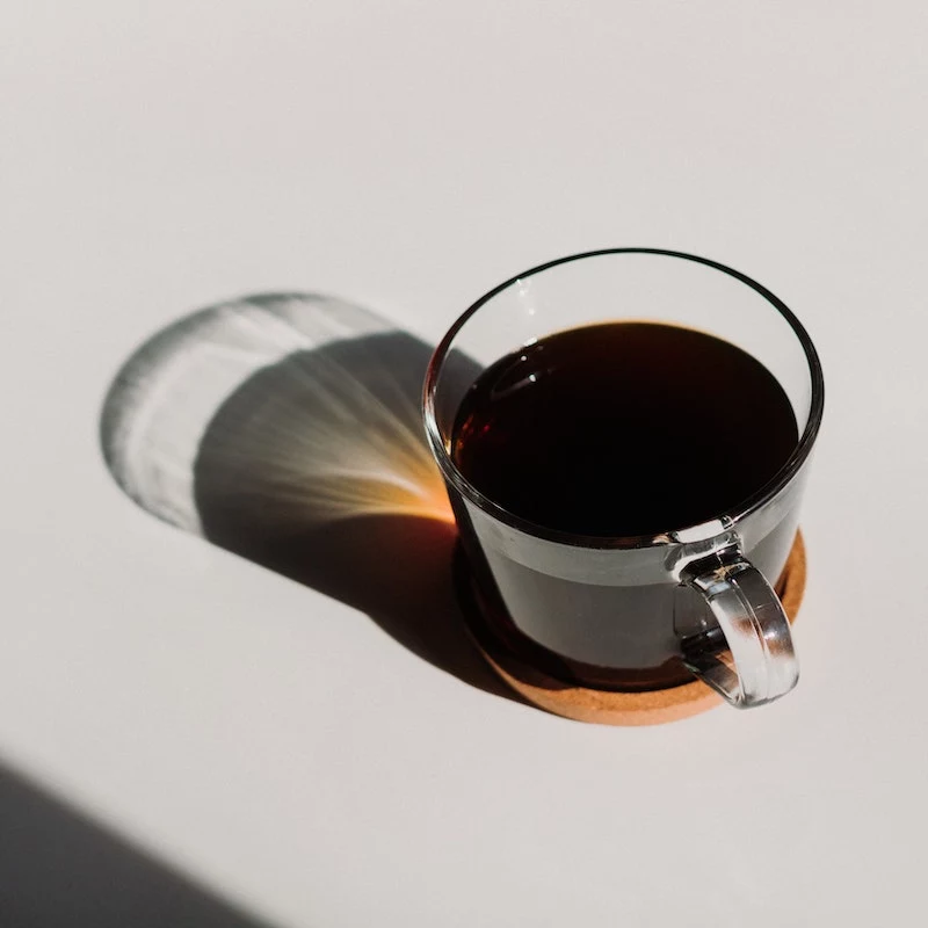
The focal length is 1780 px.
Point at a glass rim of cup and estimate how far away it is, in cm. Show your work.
Position in the image: (628, 539)
Edge pixels: (426, 425), (823, 411)
Size in pixels = √((823 - 426)² + (425 - 411)²) = 397 px
Real size ≈ 9.1 cm
Distance from the camera = focal length · real size / size in pixels = 1780 · 9.1 / 397 = 40.8 cm
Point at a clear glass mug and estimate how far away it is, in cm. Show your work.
Position in the image: (667, 568)
Edge pixels: (591, 252), (674, 683)
Size in pixels = √((674 - 591)² + (683 - 252)²) = 439 px
Real size ≈ 10.8 cm
Distance from the camera = focal length · real size / size in pixels = 1780 · 10.8 / 439 = 43.8 cm
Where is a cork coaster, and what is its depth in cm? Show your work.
Position in the image: (622, 701)
Edge pixels: (522, 696), (794, 620)
Size in pixels = √((794 - 522)² + (696 - 620)²) = 282 px
Real size ≈ 7.2 cm
Distance from the camera = focal length · real size / size in pixels = 1780 · 7.2 / 282 = 45.4 cm
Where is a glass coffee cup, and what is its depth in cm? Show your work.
Position in the image: (630, 468)
Edge pixels: (578, 255), (682, 683)
Size in pixels = √((682 - 578)² + (683 - 255)²) = 440 px
Real size ≈ 11.1 cm
Distance from the camera = focal length · real size / size in pixels = 1780 · 11.1 / 440 = 44.9 cm
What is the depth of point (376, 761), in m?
0.46
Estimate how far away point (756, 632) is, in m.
0.40
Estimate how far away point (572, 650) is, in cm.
45.1
